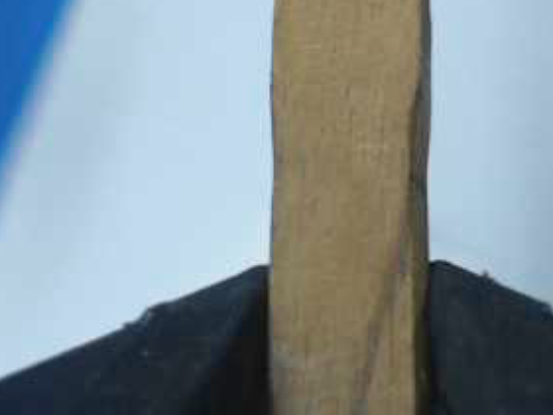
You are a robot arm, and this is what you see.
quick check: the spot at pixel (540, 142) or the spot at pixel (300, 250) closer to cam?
the spot at pixel (300, 250)
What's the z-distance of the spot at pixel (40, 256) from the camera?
14 inches
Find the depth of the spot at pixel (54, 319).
13 inches
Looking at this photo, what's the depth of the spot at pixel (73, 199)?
14 inches
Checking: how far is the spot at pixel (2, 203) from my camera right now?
14 inches
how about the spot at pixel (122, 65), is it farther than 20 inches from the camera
no
